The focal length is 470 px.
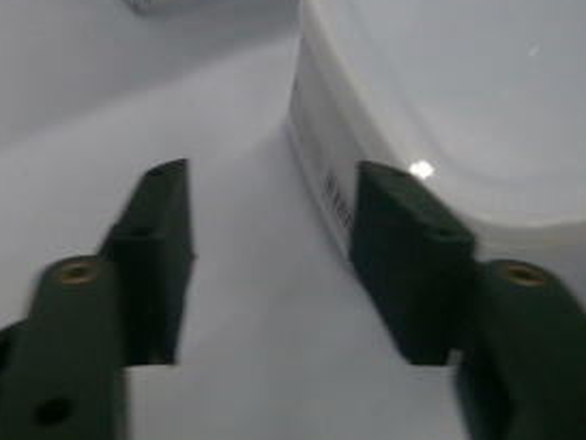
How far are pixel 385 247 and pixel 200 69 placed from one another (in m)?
0.150

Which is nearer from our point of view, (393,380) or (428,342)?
(428,342)

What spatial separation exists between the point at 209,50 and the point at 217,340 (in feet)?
0.454

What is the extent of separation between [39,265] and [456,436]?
0.143m

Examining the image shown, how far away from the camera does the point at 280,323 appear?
0.509 feet

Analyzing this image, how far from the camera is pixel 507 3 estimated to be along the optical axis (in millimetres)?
157

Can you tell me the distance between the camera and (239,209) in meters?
0.175

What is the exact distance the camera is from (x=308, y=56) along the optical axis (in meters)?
0.150

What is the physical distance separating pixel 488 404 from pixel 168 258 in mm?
55

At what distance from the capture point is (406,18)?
144 millimetres

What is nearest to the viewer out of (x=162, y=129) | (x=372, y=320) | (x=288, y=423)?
(x=288, y=423)

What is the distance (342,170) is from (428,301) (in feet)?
0.214

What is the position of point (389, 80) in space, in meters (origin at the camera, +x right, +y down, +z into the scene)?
(0.026, -0.038, 0.129)

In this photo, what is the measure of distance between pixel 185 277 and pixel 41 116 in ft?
0.418

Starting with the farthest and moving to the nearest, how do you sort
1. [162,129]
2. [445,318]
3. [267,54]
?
[267,54] → [162,129] → [445,318]

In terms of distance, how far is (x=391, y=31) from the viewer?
0.457 ft

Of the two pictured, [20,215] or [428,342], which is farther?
[20,215]

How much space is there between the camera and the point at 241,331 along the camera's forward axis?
0.151 m

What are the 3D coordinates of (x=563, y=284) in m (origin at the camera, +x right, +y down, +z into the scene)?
(0.042, 0.010, 0.077)

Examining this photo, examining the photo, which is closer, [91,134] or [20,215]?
[20,215]

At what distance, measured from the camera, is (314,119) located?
0.516ft

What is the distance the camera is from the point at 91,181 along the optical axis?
170 mm

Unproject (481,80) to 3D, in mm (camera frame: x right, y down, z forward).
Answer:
(52, -39, 136)
